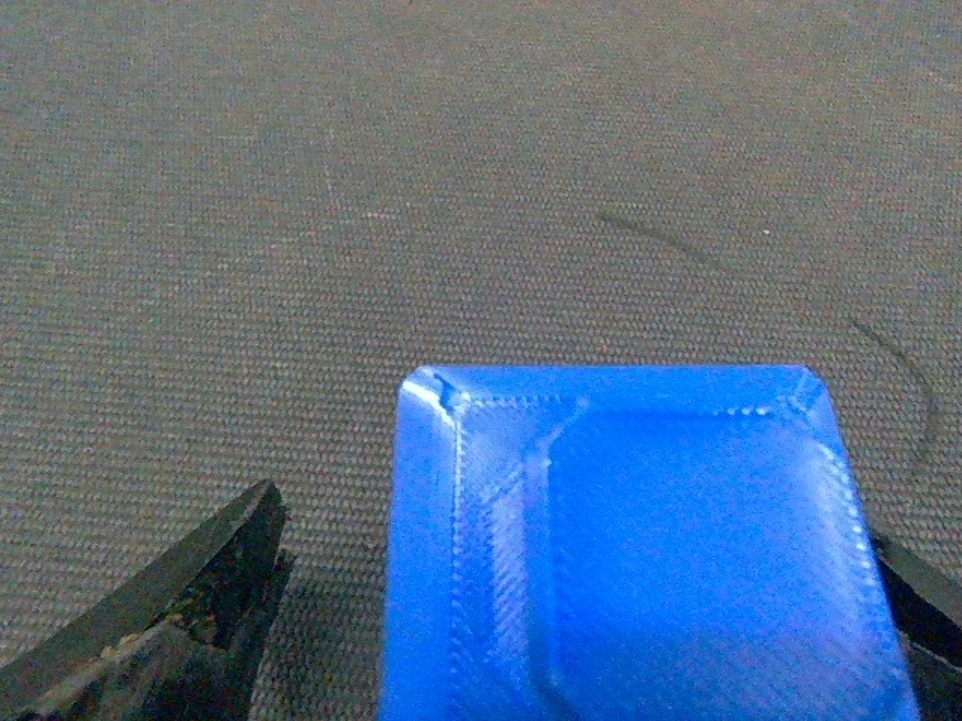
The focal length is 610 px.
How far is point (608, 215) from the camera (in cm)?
16.3
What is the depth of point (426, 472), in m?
0.062
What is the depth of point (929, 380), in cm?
13.7
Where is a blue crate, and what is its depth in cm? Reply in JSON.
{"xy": [626, 541], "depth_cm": 6.7}
